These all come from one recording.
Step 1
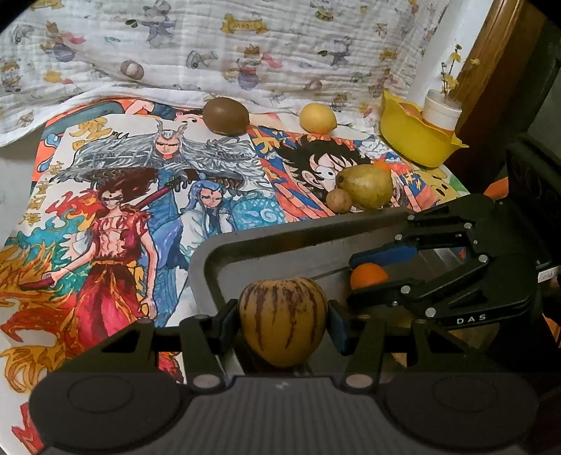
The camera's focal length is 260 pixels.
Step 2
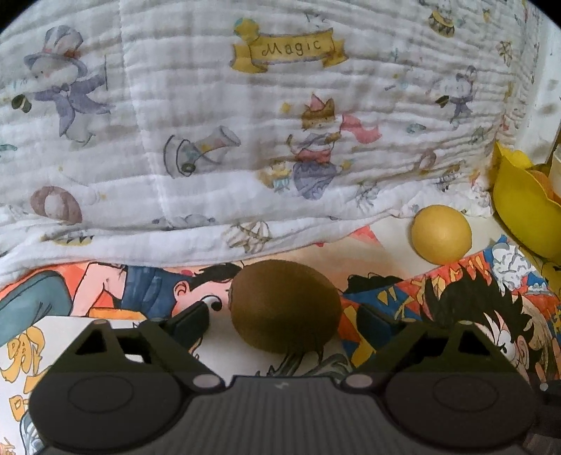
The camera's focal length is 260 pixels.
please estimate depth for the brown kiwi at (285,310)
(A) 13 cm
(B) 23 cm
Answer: (A)
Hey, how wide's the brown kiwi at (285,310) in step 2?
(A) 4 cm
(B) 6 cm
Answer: (B)
